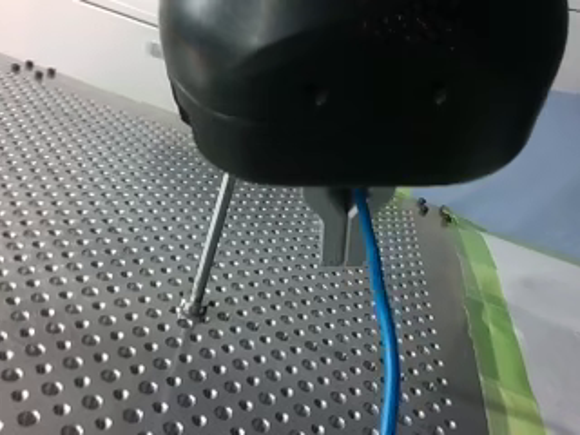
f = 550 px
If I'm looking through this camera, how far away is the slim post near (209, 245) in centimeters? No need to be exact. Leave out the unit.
33
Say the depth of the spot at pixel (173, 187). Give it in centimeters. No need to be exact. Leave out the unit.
51
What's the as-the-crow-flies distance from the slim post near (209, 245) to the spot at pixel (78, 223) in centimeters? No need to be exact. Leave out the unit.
13
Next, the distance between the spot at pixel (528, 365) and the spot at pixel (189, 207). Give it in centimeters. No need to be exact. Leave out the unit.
30
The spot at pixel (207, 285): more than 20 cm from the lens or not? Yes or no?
Yes
